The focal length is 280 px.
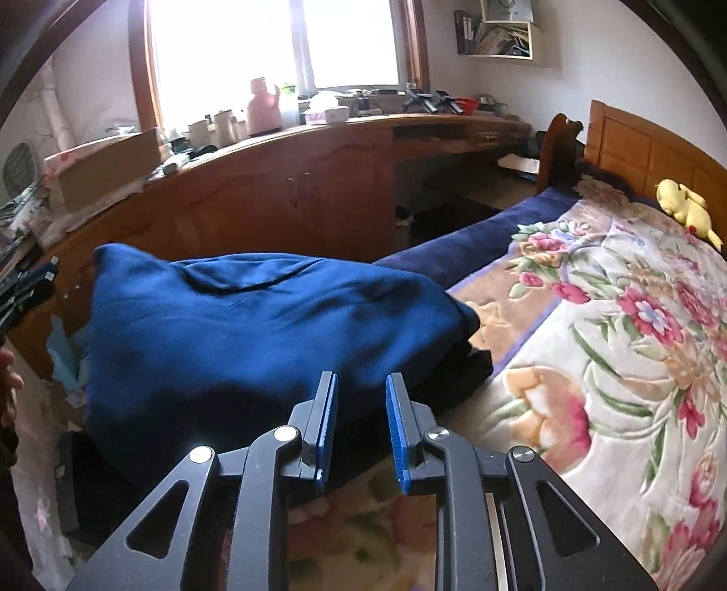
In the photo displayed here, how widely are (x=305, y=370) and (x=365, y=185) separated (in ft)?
2.811

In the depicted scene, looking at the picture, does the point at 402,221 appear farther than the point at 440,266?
Yes

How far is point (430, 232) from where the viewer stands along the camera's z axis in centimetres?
126.9

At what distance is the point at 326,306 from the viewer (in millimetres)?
255

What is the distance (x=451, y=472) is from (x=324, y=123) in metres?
0.942

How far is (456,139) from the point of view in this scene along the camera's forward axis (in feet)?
3.441

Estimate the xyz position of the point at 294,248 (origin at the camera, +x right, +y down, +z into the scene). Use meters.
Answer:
(-0.222, -0.201, 0.889)

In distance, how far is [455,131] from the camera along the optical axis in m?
1.073

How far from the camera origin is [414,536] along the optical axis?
20.0 cm

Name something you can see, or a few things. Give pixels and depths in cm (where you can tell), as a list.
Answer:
- bed [590,318]: 41.5 cm
- folded blue garment [255,328]

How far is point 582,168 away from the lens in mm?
1033

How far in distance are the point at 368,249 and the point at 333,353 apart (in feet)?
3.000

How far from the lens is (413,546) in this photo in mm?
191

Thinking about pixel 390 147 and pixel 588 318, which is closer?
pixel 588 318

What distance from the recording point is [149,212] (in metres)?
0.544

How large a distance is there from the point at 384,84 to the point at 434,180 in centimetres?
65.0

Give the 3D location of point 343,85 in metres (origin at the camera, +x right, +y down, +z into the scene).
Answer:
(-0.094, -1.121, 1.062)

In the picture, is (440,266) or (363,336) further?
(440,266)
